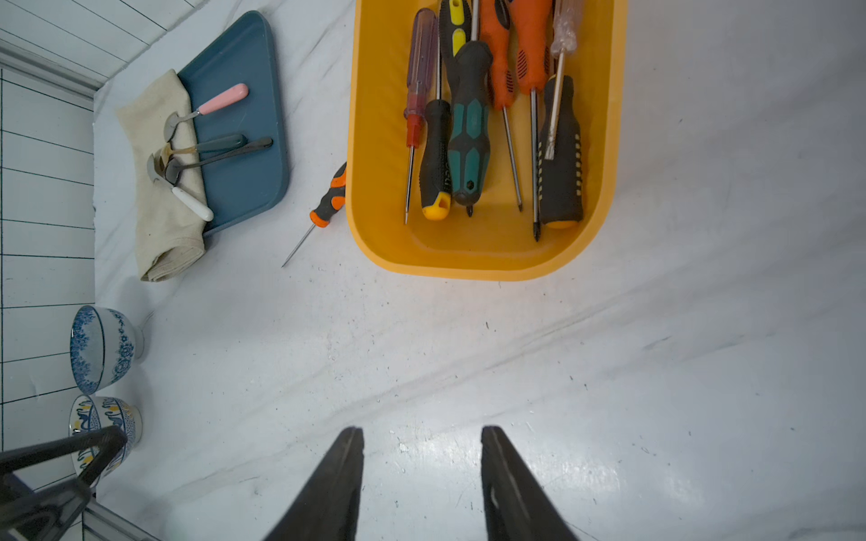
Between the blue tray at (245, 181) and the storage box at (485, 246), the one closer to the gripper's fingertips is the storage box.
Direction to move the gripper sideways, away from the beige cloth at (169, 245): right.
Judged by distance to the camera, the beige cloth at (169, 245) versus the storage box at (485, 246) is farther.
